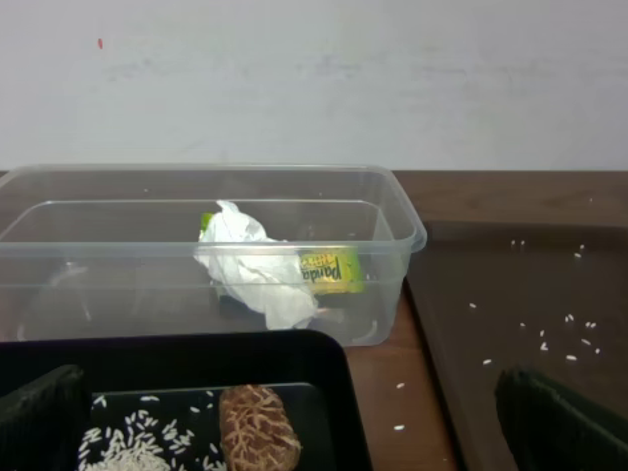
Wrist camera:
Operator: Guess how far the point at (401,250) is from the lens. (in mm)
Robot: That's 271 mm.
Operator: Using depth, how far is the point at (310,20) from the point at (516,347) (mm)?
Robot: Around 424 mm.
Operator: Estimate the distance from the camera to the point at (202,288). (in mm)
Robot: Roughly 277 mm.
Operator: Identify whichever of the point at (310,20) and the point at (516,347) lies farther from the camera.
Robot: That would be the point at (310,20).
